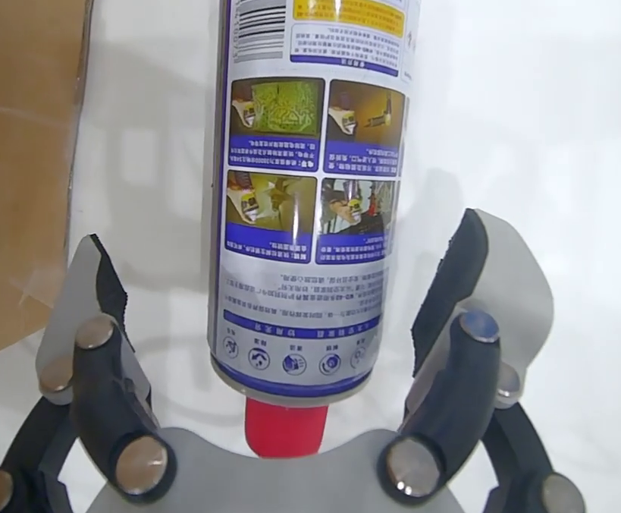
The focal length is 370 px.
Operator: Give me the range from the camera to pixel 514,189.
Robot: roughly 152 millimeters
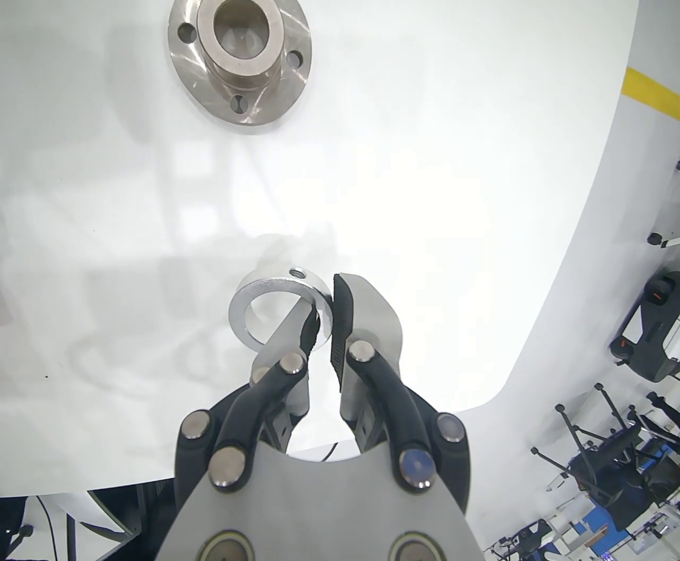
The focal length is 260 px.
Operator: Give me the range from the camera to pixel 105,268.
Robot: roughly 129 millimeters
